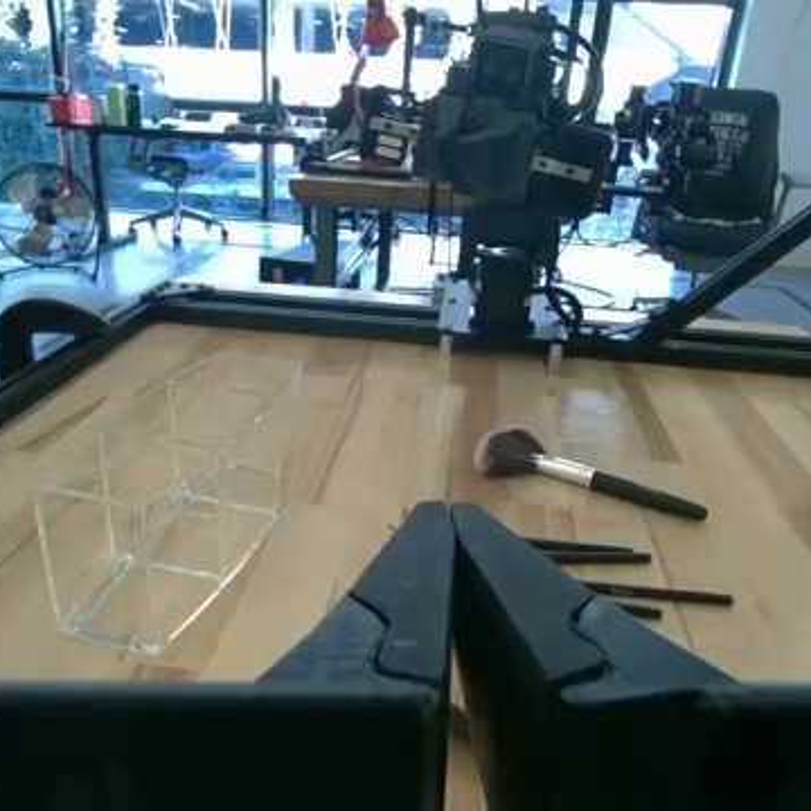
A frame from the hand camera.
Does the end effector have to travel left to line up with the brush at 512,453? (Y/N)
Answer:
N
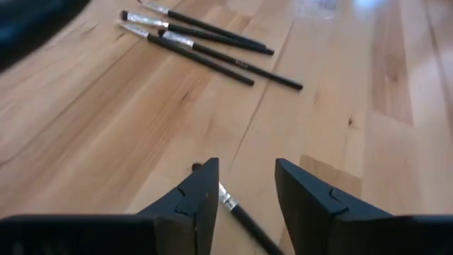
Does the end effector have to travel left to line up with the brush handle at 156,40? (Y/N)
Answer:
Y
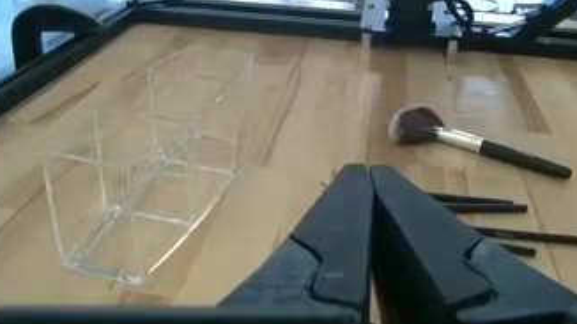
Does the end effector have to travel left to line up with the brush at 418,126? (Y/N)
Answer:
N
